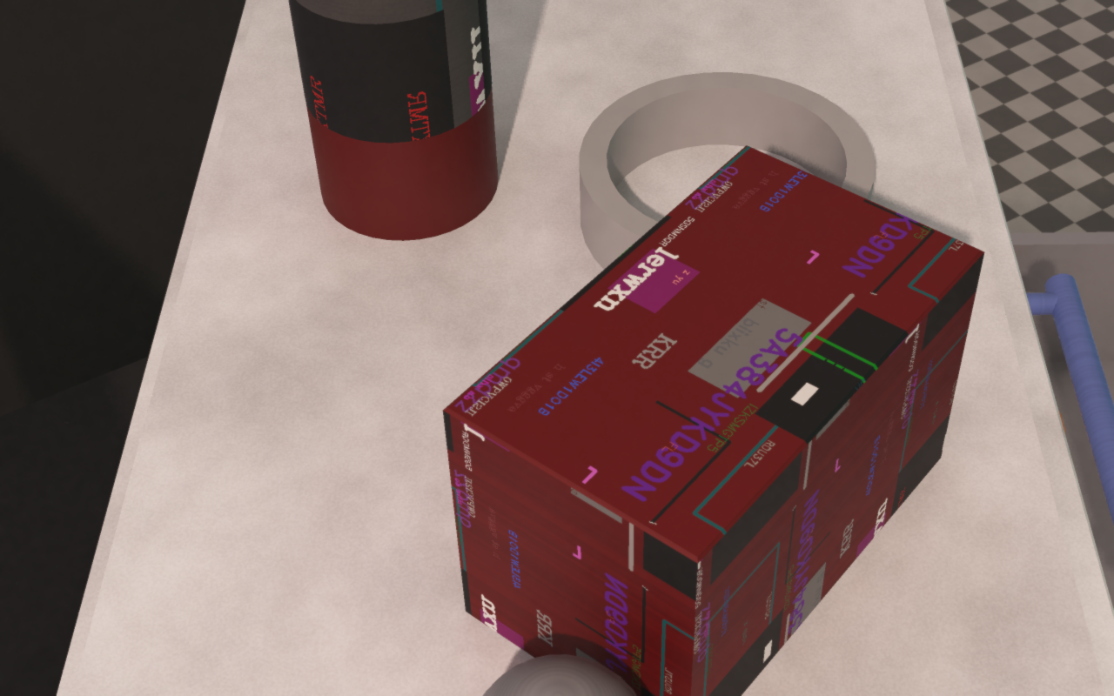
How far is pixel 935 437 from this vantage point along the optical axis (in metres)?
0.439

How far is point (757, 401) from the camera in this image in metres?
0.365

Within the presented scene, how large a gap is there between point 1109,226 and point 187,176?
162.8 centimetres

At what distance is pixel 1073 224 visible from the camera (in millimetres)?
2374

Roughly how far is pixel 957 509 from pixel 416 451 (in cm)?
15.2

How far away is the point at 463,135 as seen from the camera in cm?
50.8

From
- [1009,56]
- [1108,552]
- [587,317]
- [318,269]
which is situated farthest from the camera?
[1009,56]

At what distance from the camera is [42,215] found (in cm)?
109.6

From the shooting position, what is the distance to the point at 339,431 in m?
0.469

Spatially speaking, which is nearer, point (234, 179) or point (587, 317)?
point (587, 317)

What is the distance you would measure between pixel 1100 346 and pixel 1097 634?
0.360m

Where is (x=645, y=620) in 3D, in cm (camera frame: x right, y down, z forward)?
(2.0, 6.1, 36.2)

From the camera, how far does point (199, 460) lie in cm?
46.2

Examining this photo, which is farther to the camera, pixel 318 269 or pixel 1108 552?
pixel 1108 552

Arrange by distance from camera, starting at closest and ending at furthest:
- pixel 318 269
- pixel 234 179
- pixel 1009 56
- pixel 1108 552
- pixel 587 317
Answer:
pixel 587 317 < pixel 318 269 < pixel 234 179 < pixel 1108 552 < pixel 1009 56

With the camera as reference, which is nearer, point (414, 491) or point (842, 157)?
point (414, 491)

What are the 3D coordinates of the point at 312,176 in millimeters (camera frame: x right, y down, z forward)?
(-83, -59, 552)

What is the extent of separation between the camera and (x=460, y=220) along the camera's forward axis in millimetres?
529

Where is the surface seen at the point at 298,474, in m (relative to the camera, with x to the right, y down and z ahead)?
(-0.073, 0.036, 0.457)

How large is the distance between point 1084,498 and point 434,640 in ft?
1.283

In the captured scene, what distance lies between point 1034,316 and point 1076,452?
0.066 metres

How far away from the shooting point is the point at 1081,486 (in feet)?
2.333

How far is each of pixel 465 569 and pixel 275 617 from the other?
0.055m
